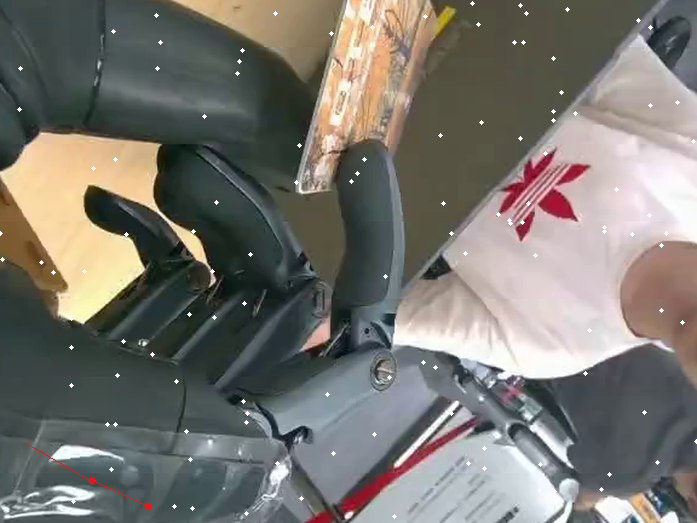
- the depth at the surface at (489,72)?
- 13.8 in
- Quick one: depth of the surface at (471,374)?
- 84.3 in
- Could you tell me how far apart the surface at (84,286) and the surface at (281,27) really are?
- 11.7 in
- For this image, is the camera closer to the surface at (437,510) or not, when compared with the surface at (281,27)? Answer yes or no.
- no
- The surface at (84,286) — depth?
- 19.4 in
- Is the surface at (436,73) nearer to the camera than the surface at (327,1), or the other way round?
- the surface at (436,73)
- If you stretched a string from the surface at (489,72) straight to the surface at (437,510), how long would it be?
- 294.6 in
